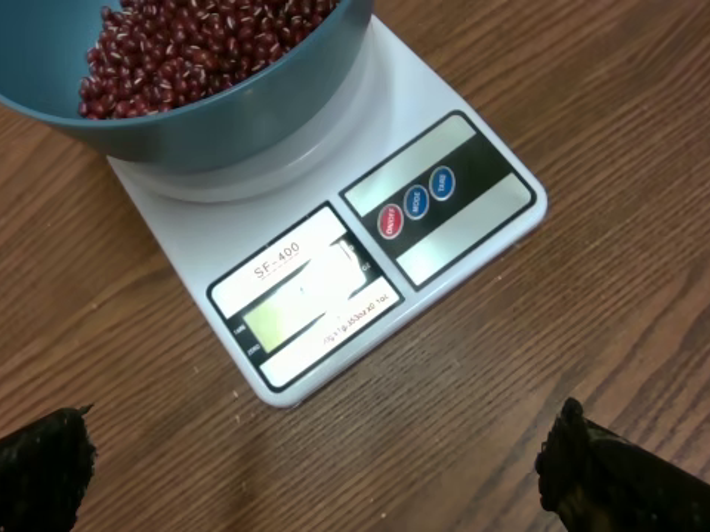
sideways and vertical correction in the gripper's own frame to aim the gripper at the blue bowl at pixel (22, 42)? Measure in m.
left 0.127 m, then up 0.069 m

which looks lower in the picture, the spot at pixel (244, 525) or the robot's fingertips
the spot at pixel (244, 525)

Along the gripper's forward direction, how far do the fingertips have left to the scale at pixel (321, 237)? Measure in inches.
4.9 in

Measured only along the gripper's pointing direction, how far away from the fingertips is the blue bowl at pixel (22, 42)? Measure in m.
0.150 m

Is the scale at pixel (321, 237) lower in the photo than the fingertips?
no

